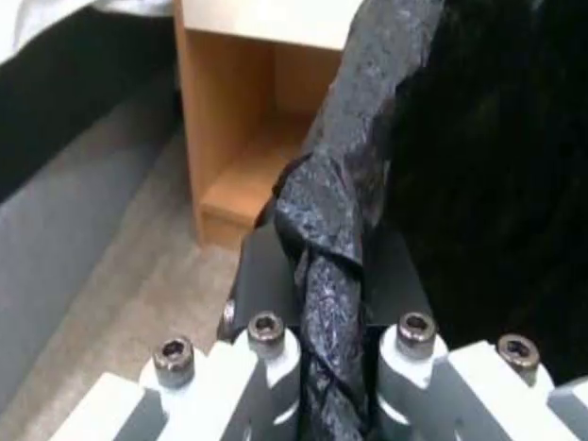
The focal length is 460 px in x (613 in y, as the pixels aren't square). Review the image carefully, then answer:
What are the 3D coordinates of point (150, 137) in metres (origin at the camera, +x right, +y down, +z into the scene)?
(-0.285, -0.124, 0.902)

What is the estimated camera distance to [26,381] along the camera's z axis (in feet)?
1.897

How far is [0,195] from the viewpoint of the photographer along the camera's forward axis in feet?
1.644

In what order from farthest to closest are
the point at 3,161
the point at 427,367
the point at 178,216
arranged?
the point at 178,216
the point at 3,161
the point at 427,367

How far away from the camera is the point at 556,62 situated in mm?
160

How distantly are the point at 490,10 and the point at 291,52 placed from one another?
0.790m

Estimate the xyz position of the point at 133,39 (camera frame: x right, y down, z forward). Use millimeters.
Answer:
(-237, -201, 669)

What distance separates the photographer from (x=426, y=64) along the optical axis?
0.124m

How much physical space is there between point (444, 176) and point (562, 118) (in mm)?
47

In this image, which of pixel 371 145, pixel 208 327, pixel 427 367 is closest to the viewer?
pixel 427 367

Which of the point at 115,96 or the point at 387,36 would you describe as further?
the point at 115,96

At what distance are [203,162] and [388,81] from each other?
62.5 cm

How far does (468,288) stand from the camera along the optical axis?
8.05 inches

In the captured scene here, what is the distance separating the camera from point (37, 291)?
1.922 feet

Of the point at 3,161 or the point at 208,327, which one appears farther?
the point at 208,327

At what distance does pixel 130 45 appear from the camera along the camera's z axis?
2.183ft

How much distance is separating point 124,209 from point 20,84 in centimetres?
33.2

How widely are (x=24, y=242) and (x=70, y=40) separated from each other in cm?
19.4

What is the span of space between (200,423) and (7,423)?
1.937ft

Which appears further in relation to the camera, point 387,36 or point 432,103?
point 432,103

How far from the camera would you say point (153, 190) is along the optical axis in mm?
865

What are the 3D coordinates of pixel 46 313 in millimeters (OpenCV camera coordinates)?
(-335, 93, 609)

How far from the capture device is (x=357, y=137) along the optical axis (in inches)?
4.38
